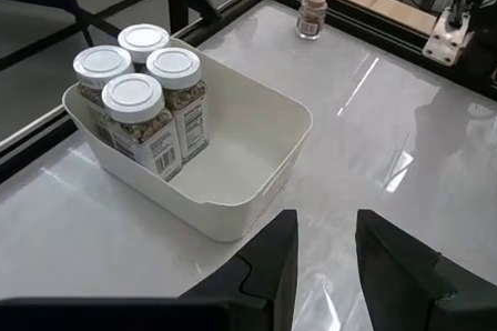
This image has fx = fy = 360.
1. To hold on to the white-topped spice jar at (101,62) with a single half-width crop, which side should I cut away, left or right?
right
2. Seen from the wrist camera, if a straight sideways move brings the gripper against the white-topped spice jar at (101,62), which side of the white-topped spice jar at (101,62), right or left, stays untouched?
left
